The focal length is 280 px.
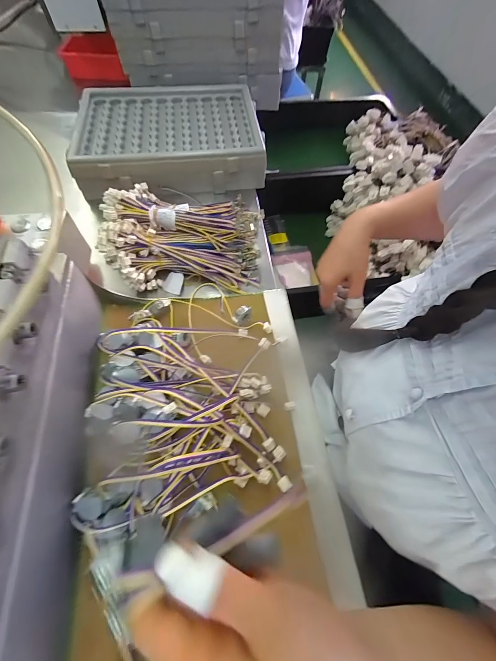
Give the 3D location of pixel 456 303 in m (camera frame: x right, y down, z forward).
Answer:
(0.148, -0.019, 0.197)

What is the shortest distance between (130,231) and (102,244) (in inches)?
2.03

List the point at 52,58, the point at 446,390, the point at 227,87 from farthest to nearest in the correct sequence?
1. the point at 52,58
2. the point at 227,87
3. the point at 446,390

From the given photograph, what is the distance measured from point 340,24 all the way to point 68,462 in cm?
242.7

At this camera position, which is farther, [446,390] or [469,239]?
[469,239]

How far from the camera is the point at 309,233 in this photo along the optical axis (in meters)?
1.00

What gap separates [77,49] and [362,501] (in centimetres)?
127.9

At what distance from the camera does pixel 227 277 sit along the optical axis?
19.81 inches

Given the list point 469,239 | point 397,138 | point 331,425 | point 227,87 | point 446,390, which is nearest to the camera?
point 446,390

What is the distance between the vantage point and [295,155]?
3.637ft

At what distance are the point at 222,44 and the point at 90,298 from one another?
734 millimetres

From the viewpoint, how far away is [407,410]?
218 millimetres

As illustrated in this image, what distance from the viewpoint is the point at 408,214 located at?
35.9 centimetres

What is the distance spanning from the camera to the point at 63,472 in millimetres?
278

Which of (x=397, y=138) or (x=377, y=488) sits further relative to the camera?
(x=397, y=138)

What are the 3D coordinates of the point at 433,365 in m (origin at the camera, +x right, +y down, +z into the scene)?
(0.138, 0.026, 0.207)

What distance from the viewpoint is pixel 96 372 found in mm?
351

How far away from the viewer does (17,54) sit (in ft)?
3.40

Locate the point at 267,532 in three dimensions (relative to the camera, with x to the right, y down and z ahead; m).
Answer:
(0.011, 0.121, 0.166)

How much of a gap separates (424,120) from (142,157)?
1023 mm

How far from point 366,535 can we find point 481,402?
27.2cm

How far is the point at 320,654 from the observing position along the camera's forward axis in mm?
137
